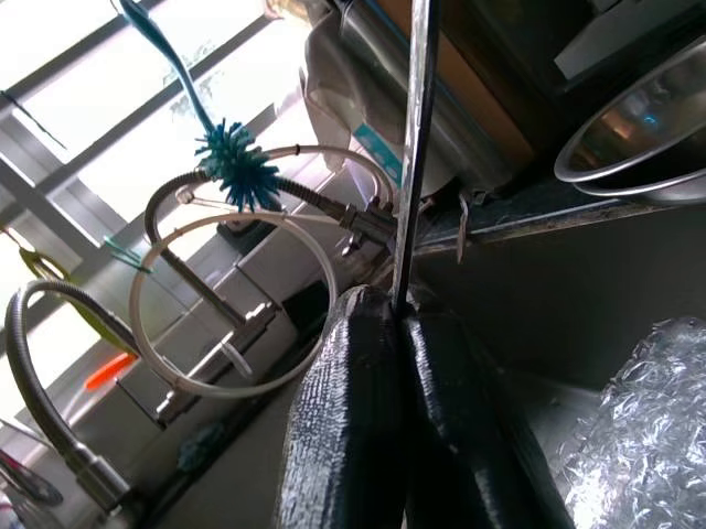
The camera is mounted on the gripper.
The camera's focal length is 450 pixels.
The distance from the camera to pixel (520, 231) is 0.37 meters.
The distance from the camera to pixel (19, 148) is 0.55 meters.
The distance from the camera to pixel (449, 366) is 0.07 meters.
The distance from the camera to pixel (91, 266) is 0.54 meters.
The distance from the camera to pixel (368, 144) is 0.56 meters.
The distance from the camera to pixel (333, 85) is 0.50 meters.
